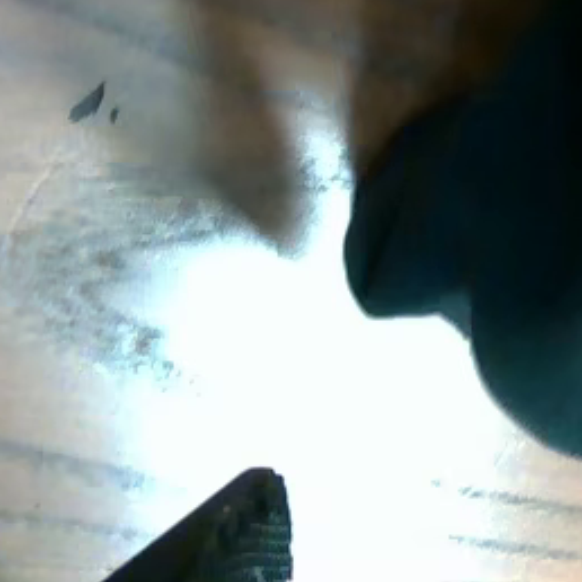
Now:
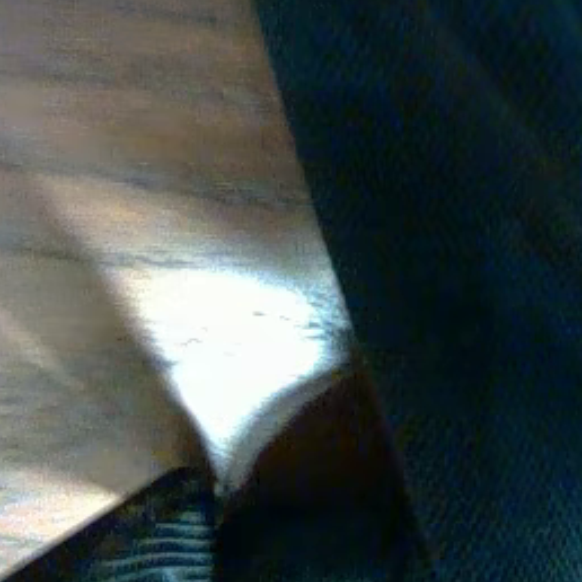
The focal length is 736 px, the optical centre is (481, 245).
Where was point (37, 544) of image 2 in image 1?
[133, 324]
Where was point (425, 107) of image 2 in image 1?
moved
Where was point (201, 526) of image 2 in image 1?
on the gripper
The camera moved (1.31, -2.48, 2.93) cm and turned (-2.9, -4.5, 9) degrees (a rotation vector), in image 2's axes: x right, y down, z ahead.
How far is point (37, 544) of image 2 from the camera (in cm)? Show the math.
In image 1: (133, 324)
Lens distortion: too large to triangulate
Estimated depth ≈ 9.6 cm
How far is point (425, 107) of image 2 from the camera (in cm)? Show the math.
In image 1: it moved, so can't triangulate
Estimated depth ≈ 7.5 cm
